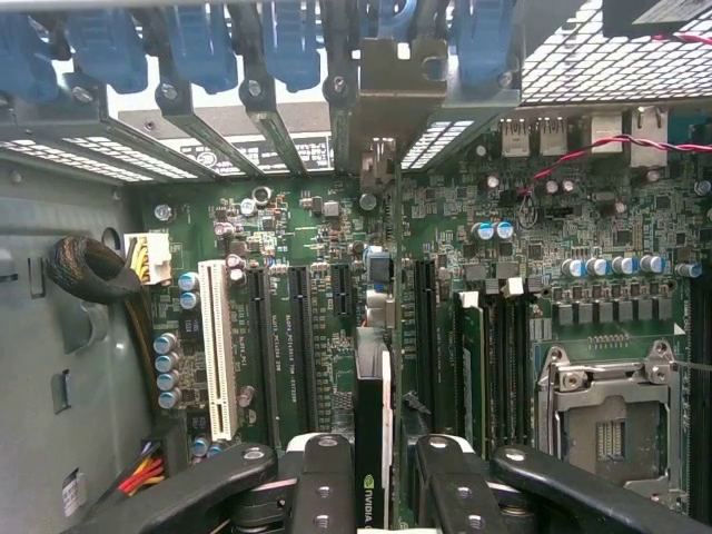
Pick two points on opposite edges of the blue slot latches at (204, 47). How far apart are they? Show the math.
Physical size ≈ 1.2 cm
Edge pixels: (174, 55), (229, 41)
Apparent size = √((229 − 174)² + (55 − 41)²) = 57 px
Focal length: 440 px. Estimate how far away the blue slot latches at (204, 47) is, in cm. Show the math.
Depth = focal length × physical size / apparent size = 440 × 1.2 / 57 = 9.3 cm
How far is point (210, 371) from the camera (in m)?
0.207
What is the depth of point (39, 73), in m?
0.096
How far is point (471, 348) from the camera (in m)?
0.205
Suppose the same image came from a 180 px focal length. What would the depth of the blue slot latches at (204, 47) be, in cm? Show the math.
Depth = focal length × physical size / apparent size = 180 × 1.2 / 57 = 3.8 cm
